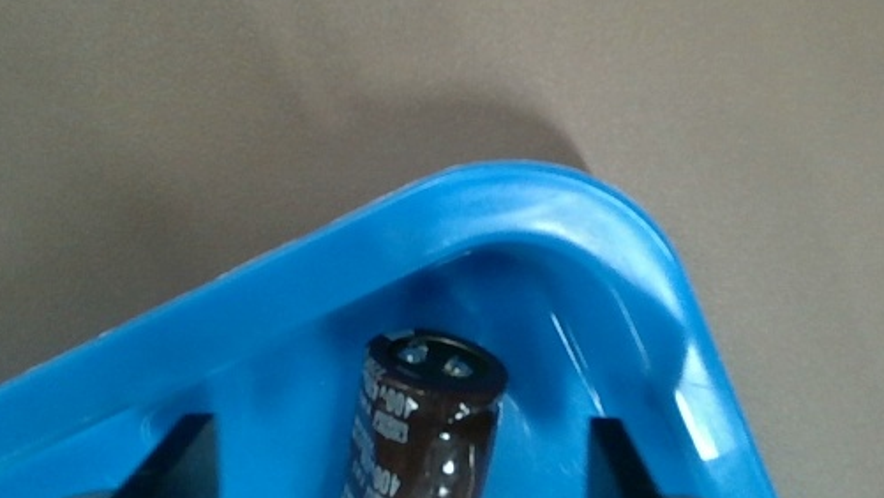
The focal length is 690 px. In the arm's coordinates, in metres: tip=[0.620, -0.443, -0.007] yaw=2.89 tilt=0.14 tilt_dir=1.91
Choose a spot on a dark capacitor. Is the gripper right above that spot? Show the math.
Dark capacitor: pixel (413, 475)
Spot straight below the gripper: (402, 458)
Offset right in the picture ≈ 0.002 m
Offset up in the picture ≈ 0.017 m, ignoring height (the point only appears below the landing spot because of the viewpoint)
Picture right, in the arm's axes = (cos(yaw), sin(yaw)) = (cos(2.89), sin(2.89)) = (-0.969, 0.249)
Picture up, in the arm's axes = (-sin(yaw), cos(yaw)) = (-0.249, -0.969)
Move = offset right · picture right + offset up · picture up = 0.002 · (-0.969, 0.249) + 0.017 · (-0.249, -0.969) = (-0.006, -0.016) m
Target = tip + move = (0.620, -0.443) + (-0.006, -0.016) = (0.614, -0.459) m
Length of the move = √((-0.006)² + (-0.016)²) = 0.017 m
Lined up (within 0.02 m)? 0.017 < 0.02, so yes
